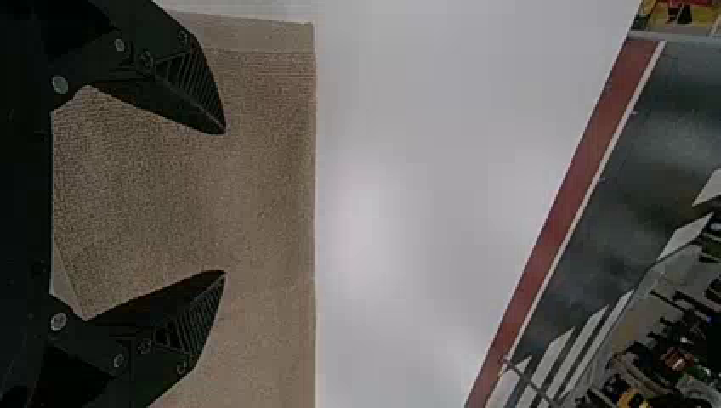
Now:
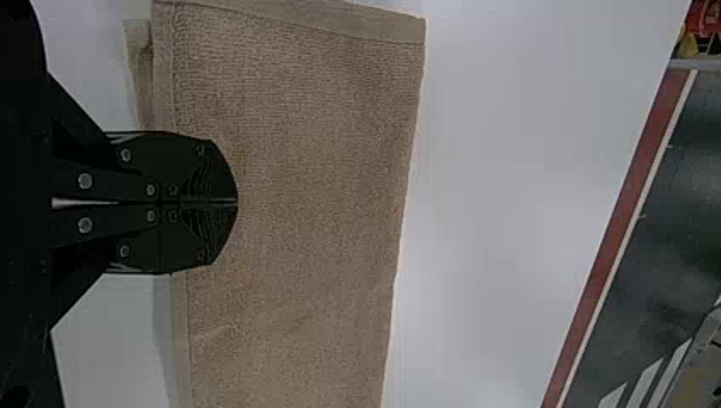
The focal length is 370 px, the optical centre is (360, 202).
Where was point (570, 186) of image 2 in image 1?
[517, 169]
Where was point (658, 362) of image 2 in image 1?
[603, 310]
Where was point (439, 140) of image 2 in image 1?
[386, 133]
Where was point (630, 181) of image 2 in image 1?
[594, 144]
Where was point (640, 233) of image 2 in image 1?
[599, 194]
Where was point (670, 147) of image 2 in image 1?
[635, 113]
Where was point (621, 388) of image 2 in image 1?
[569, 332]
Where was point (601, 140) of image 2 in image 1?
[549, 126]
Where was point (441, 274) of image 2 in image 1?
[389, 254]
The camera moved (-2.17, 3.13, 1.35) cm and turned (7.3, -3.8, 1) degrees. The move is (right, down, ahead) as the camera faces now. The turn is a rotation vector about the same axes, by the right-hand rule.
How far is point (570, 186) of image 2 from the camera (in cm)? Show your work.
Same point in image 1: (517, 169)
Lens distortion: small
With the camera's turn undone = (517, 169) rotated by (-7.3, 3.8, -1) degrees = (546, 213)
Shift in y = 213 − 186 = 27 px
Pixels from centre = 213 − 202 = 11 px
Depth = (focal length × move down − pixels from centre × move ahead) ÷ shift = (370 × 3.13 − 11 × 1.35) ÷ 27 = (1158.1 − 14.85) ÷ 27 = 1143.25 ÷ 27 = 42.3 cm
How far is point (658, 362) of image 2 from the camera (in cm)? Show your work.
Same point in image 1: (603, 310)
Lens distortion: small
With the camera's turn undone = (603, 310) rotated by (-7.3, 3.8, -1) degrees = (655, 365)
Shift in x = 655 − 658 = -3 px, too small to triangulate
Depth by eye ≈ 435.6 cm
